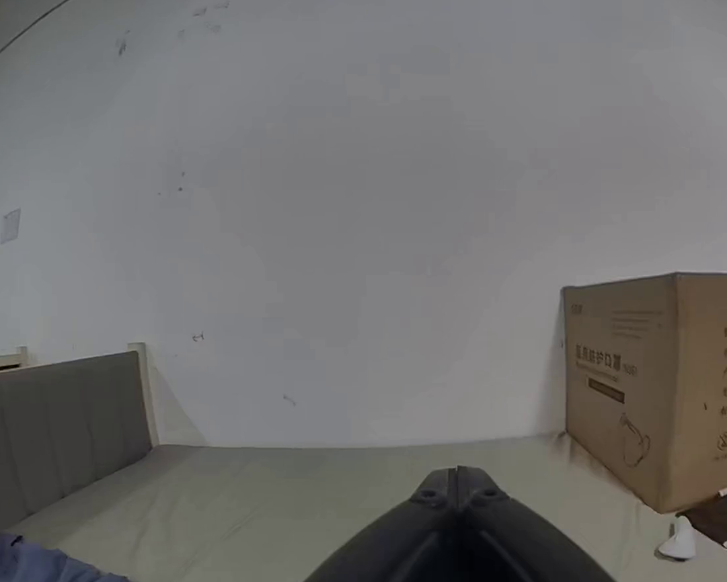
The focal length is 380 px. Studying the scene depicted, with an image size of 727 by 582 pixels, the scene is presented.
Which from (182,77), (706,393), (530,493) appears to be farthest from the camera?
(182,77)

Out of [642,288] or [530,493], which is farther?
[530,493]

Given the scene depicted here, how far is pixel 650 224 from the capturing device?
1.064m

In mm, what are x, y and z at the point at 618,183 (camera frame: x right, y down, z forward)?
(888, -410, 1090)

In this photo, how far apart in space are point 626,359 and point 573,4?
151.9 centimetres

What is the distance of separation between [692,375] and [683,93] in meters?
1.381

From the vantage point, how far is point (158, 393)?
1.291 metres

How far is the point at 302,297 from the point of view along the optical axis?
1230 millimetres

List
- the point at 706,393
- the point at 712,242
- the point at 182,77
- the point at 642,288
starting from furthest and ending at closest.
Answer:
the point at 182,77
the point at 712,242
the point at 642,288
the point at 706,393

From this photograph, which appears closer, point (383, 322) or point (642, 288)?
point (642, 288)

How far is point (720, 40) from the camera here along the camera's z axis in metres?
1.000

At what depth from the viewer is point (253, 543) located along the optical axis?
62.0 cm

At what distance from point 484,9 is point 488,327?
50.27 inches

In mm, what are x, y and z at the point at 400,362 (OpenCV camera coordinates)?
(115, 228, 1175)

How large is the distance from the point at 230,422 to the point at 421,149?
3.745ft

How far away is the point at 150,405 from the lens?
127.0 centimetres

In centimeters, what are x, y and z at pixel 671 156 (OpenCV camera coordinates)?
(115.1, -56.4, 105.3)

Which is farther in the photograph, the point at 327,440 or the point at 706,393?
the point at 327,440

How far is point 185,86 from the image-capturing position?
1359 mm

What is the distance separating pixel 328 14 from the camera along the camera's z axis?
129.4cm

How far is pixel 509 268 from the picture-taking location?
44.91 inches

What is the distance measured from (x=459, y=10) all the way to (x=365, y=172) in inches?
31.83

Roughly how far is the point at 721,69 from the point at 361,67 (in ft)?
5.572
